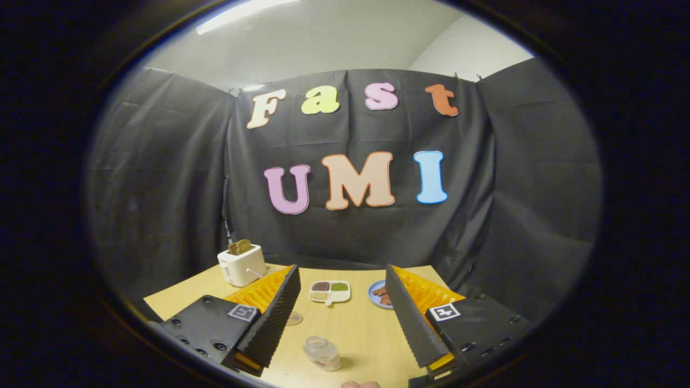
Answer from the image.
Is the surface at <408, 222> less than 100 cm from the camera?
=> yes
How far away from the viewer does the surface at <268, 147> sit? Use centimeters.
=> Looks like 97.3 cm.
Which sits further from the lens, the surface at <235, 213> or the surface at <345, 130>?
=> The surface at <235, 213>, by depth.
